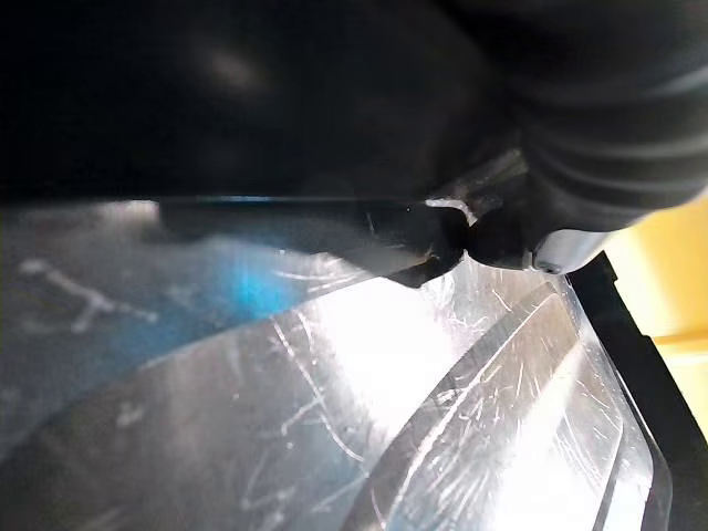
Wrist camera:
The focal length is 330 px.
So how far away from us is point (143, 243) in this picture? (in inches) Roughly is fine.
About 3 in.

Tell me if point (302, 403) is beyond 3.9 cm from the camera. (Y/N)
Y

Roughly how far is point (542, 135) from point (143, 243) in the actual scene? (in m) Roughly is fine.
They're about 0.08 m apart.

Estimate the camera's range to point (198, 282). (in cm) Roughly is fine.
Close to 7 cm.

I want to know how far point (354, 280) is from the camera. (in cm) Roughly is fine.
It's about 10 cm away.

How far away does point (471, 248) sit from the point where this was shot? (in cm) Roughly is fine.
Close to 12 cm.

